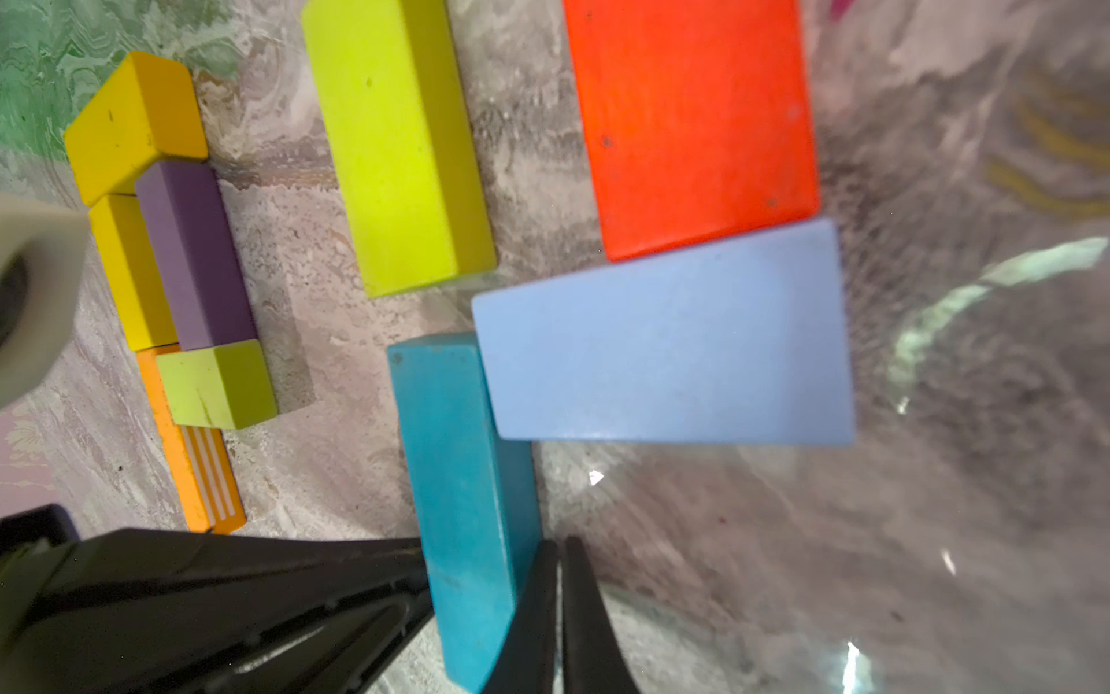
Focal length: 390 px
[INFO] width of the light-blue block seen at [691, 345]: 0.028 m
